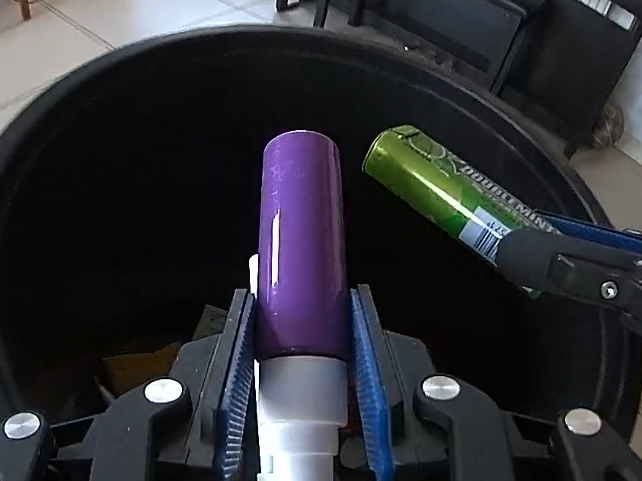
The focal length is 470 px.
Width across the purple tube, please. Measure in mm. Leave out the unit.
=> 23
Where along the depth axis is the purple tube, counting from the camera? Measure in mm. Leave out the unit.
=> 121
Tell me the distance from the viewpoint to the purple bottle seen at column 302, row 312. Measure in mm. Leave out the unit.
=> 112
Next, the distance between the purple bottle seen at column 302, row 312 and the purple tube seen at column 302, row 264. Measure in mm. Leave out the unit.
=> 14
